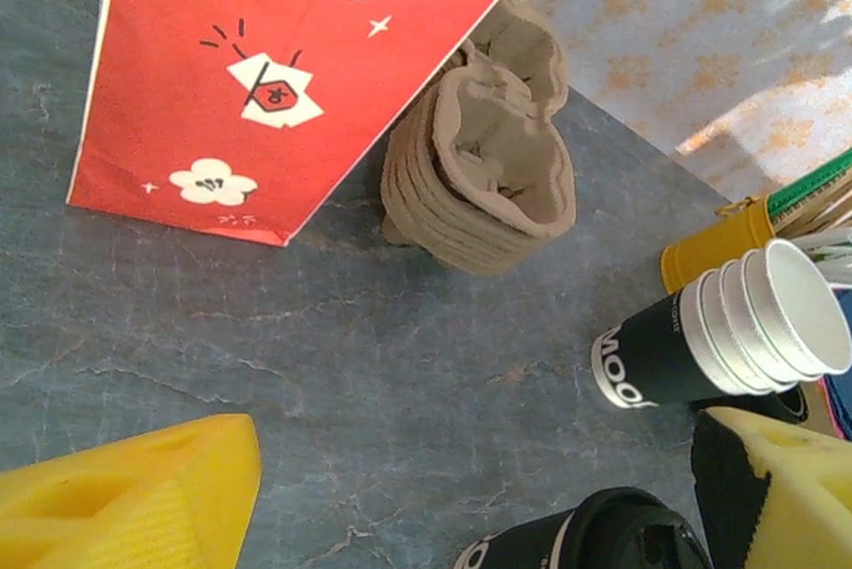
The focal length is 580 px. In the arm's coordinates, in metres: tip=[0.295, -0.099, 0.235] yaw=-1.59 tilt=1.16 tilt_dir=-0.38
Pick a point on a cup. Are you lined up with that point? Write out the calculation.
Cup: pixel (795, 306)
Where the gripper would land if lowered straight down: (148, 539)
Offset right in the picture ≈ 0.305 m
Offset up in the picture ≈ 0.134 m
Picture right, in the arm's axes = (cos(yaw), sin(yaw)) = (cos(-1.59), sin(-1.59)) = (-0.019, -1.000)
Picture up, in the arm's axes = (-sin(yaw), cos(yaw)) = (1.000, -0.019)
Move = offset right × picture right + offset up × picture up = 0.305 × (-0.019, -1.000) + 0.134 × (1.000, -0.019) = (0.128, -0.308) m
New position = tip + move = (0.295, -0.099) + (0.128, -0.308) = (0.423, -0.407) m
Distance to move = √(0.128² + (-0.308)²) = 0.334 m
Lined up (within 0.02 m)? 0.334 ≥ 0.02, so no
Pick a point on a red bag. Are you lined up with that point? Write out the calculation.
Red bag: pixel (284, 6)
Where the gripper would land if lowered straight down: (148, 539)
Offset right in the picture ≈ -0.036 m (as if seen from straight overhead; perspective puts the point's pixel right of the landing spot)
Offset up in the picture ≈ 0.139 m
Picture right, in the arm's axes = (cos(yaw), sin(yaw)) = (cos(-1.59), sin(-1.59)) = (-0.019, -1.000)
Picture up, in the arm's axes = (-sin(yaw), cos(yaw)) = (1.000, -0.019)
Move = offset right × picture right + offset up × picture up = -0.036 × (-0.019, -1.000) + 0.139 × (1.000, -0.019) = (0.140, 0.033) m
New position = tip + move = (0.295, -0.099) + (0.140, 0.033) = (0.435, -0.066) m
Distance to move = √(0.140² + 0.033²) = 0.144 m
Lined up (within 0.02 m)? 0.144 ≥ 0.02, so no
